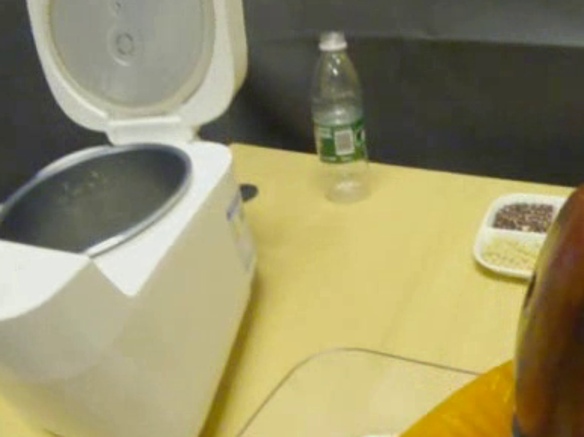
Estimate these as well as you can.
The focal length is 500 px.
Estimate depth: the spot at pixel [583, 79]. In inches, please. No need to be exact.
22 in

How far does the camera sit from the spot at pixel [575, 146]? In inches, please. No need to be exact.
24 in

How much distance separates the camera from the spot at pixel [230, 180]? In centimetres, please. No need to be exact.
42 cm

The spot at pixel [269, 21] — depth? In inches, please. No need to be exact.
32 in

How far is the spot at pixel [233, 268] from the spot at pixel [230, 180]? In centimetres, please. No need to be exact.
8 cm

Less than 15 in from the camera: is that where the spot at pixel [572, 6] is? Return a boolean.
false

